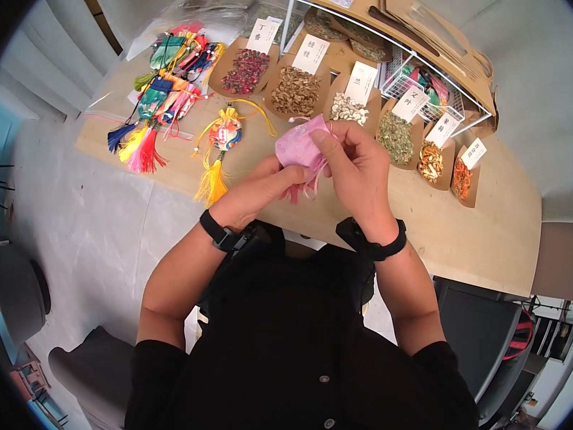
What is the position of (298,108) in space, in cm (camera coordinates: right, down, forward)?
(2.2, -21.5, 40.7)

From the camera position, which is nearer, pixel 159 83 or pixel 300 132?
pixel 300 132

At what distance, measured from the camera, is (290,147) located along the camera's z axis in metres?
0.28

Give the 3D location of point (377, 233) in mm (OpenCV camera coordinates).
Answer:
(115, 24, 262)

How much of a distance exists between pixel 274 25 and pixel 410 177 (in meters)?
0.48

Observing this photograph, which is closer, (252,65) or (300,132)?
(300,132)

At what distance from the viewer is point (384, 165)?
23.0cm

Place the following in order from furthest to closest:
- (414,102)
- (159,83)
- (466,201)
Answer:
1. (466,201)
2. (414,102)
3. (159,83)

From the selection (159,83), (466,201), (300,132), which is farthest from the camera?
(466,201)

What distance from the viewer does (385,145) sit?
420 mm

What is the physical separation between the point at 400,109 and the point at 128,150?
2.025 ft

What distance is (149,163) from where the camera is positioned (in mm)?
372

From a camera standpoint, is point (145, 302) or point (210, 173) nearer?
point (145, 302)

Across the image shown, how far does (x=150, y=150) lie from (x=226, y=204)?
0.784 ft

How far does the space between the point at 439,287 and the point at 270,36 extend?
4.847 ft

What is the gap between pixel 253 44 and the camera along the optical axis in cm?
38.6

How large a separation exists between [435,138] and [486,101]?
182 mm

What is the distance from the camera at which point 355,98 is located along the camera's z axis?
1.409 feet

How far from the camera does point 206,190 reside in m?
0.39

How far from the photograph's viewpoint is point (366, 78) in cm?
40.6

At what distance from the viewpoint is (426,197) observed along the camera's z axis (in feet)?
1.49

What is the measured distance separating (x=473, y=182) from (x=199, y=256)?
27.58 inches

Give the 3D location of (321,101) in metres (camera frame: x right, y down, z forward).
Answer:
(0.068, -0.233, 0.405)
